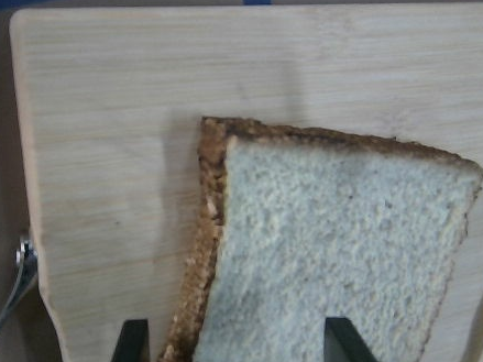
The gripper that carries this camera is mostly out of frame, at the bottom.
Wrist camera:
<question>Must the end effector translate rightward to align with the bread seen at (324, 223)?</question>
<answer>yes</answer>
